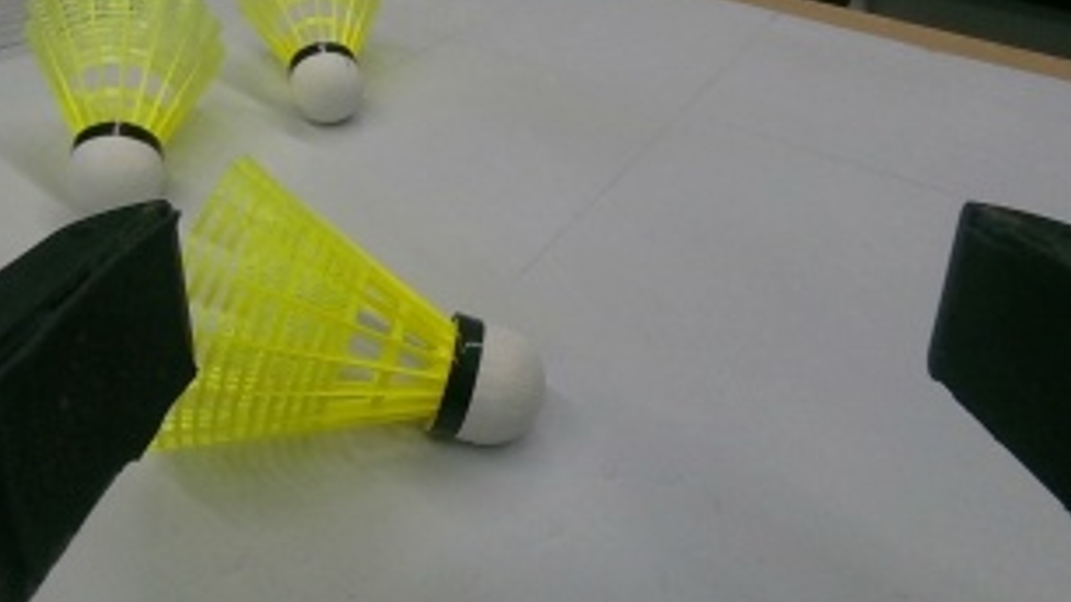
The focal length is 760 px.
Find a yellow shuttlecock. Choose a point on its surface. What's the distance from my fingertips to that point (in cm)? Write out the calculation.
Where the fingertips would meet: pixel (555, 250), depth ≈ 11.2 cm
Yellow shuttlecock: pixel (124, 29), depth ≈ 24.3 cm
Forward = object depth - fingertip depth = 24.3 - 11.2 = 13.1 cm
Right of the fingertips ≈ -12.8 cm
Down from the fingertips ≈ -6.3 cm
Straight-line distance = √(forward² + right² + down²) = √(13.1² + (-12.8)² + (-6.3)²) = 19.4 cm
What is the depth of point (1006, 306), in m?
0.081
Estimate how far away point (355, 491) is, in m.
0.163
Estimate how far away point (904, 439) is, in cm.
18.4
